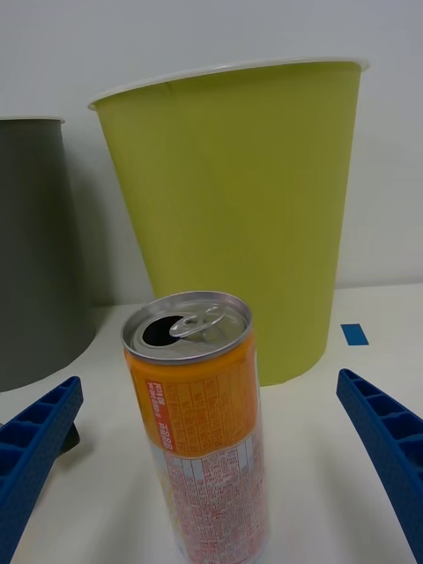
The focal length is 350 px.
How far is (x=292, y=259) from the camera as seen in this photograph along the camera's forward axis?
0.797ft

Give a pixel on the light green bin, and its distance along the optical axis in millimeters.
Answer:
[239, 202], 217 millimeters

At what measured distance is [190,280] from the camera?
9.91 inches

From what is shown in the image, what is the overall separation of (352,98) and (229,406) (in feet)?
0.681

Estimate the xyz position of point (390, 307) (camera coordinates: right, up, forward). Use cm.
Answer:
(19.8, -2.7, 37.7)

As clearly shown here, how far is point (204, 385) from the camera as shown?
0.384 ft

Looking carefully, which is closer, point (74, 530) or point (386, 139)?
point (74, 530)

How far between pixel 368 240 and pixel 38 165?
361 mm

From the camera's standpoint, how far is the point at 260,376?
0.285m

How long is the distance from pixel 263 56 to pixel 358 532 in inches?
15.44

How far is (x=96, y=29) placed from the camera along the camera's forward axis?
34.4 cm

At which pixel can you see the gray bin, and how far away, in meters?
(35,264), 0.310 meters

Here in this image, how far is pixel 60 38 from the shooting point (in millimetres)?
350

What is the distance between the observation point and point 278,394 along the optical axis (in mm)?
279

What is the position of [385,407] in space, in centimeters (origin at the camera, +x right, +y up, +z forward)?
(6.5, -4.6, 12.7)

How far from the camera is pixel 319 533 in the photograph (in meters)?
0.181

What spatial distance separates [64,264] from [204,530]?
267mm

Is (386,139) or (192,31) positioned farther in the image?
(386,139)

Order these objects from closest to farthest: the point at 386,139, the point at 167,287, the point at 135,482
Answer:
the point at 135,482, the point at 167,287, the point at 386,139
